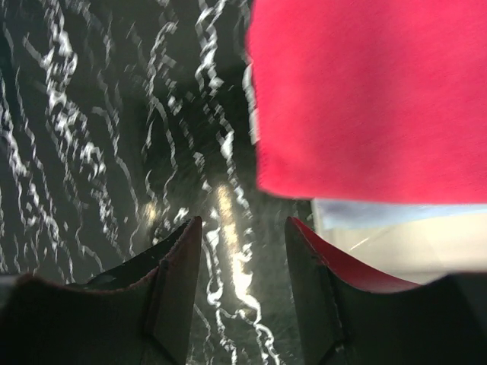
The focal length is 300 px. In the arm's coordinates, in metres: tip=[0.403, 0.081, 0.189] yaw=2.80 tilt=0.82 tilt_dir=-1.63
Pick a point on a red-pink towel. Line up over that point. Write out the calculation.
Red-pink towel: pixel (365, 99)
Going straight down, the gripper lands at: (293, 188)
Offset right in the image ~ 0.062 m
Offset up in the image ~ 0.070 m
Image right, in the arm's axes = (cos(yaw), sin(yaw)) = (cos(2.80), sin(2.80)) = (-0.942, 0.335)
Image up, in the arm's axes = (-sin(yaw), cos(yaw)) = (-0.335, -0.942)
Move = offset right * image right + offset up * image up = 0.062 * (-0.942, 0.335) + 0.070 * (-0.335, -0.942) = (-0.082, -0.045) m
New position = tip + move = (0.403, 0.081) + (-0.082, -0.045) = (0.321, 0.036) m
Distance to move = sqrt((-0.082)**2 + (-0.045)**2) = 0.094 m
Lined up before the move (within 0.02 m)? 0.094 >= 0.02, so no
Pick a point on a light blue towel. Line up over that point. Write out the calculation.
Light blue towel: pixel (396, 214)
Going straight down, the gripper lands at: (293, 188)
Offset right in the image ~ 0.089 m
Offset up in the image ~ -0.012 m
Image right, in the arm's axes = (cos(yaw), sin(yaw)) = (cos(2.80), sin(2.80)) = (-0.942, 0.335)
Image up, in the arm's axes = (-sin(yaw), cos(yaw)) = (-0.335, -0.942)
Move = offset right * image right + offset up * image up = 0.089 * (-0.942, 0.335) + (-0.012) * (-0.335, -0.942) = (-0.080, 0.041) m
New position = tip + move = (0.403, 0.081) + (-0.080, 0.041) = (0.323, 0.122) m
Distance to move = sqrt((-0.080)**2 + 0.041**2) = 0.090 m
Lined up before the move (within 0.02 m)? 0.090 >= 0.02, so no
